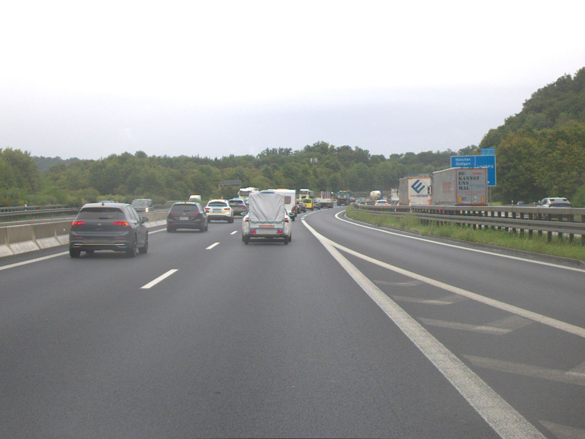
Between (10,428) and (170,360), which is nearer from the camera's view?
(10,428)

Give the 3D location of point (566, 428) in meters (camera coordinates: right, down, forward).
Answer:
(1.87, 1.42, 8.59)

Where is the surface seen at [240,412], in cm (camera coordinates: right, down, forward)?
(-38, 139, 910)

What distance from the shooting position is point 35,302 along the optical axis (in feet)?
60.8

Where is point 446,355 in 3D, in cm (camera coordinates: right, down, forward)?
(152, 134, 1241)

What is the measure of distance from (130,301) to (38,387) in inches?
338

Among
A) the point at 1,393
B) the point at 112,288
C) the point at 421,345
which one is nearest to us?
the point at 1,393

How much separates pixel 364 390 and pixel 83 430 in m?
2.65

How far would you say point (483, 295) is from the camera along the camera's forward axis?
20255 mm

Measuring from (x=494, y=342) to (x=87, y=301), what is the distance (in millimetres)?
7357

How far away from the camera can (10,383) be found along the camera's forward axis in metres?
10.3

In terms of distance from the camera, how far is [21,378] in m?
10.8

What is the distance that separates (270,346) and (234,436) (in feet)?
16.7

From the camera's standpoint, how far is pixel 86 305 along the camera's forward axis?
18.1 m

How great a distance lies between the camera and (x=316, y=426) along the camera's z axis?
8.56m

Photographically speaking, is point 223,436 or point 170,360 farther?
point 170,360

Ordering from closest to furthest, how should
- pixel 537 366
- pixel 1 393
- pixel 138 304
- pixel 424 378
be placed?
pixel 1 393 → pixel 424 378 → pixel 537 366 → pixel 138 304

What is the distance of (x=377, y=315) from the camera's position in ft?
54.2

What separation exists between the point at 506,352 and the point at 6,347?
513 cm

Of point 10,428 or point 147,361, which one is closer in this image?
point 10,428

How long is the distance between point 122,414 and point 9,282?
576 inches

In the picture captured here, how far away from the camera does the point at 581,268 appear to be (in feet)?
93.6

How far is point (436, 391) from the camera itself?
33.3 ft
